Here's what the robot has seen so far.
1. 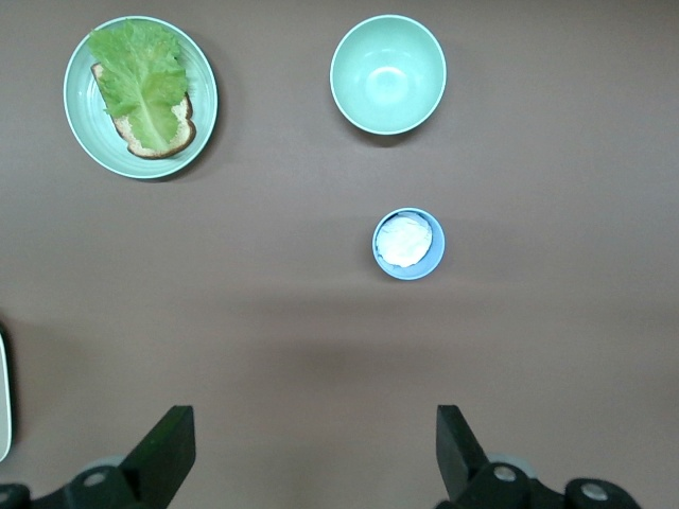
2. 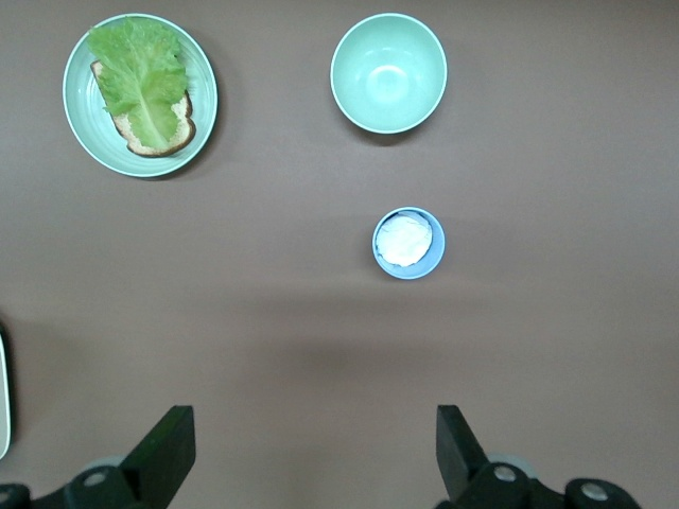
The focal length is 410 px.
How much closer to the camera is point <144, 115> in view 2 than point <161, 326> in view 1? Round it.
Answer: 0.08 m.
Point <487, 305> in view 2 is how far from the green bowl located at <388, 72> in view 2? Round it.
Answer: 0.33 m.
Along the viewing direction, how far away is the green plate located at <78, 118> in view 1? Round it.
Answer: 0.53 m.
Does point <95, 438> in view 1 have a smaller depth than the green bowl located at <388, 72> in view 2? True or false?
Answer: False.
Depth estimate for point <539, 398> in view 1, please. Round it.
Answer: 0.57 m.
